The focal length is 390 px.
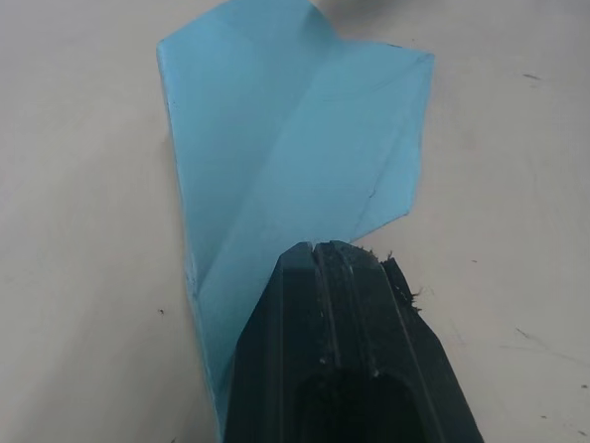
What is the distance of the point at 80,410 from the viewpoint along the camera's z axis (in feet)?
0.31

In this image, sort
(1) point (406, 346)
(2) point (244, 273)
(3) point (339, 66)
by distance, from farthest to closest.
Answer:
(3) point (339, 66) → (2) point (244, 273) → (1) point (406, 346)

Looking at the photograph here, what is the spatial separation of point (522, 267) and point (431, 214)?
1.18 inches

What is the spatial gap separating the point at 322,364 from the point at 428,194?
0.08 metres

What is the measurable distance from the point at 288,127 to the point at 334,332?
80 mm

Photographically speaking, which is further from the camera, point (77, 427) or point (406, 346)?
point (77, 427)

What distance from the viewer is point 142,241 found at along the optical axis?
0.12 m

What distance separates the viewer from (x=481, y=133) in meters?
0.14

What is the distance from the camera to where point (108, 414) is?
0.09 meters

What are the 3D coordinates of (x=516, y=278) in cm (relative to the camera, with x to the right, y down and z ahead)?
(6.4, 1.6, 11.2)

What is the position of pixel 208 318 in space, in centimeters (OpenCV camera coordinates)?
(-2.0, 2.2, 8.8)

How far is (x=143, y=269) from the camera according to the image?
0.11 metres

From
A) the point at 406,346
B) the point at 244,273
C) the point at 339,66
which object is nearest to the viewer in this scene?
the point at 406,346

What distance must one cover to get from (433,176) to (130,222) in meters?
0.10

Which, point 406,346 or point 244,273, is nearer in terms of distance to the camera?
point 406,346

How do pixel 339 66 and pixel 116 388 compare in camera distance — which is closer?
pixel 116 388

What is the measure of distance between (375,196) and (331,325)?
62 mm

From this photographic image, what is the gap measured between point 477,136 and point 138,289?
12.3 cm

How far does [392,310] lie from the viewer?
0.215 feet

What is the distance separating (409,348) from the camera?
61 millimetres

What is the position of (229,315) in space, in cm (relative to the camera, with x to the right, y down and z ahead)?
(-1.4, 2.0, 8.5)

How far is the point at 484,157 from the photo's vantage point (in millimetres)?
134

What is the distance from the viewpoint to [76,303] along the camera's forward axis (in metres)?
0.11
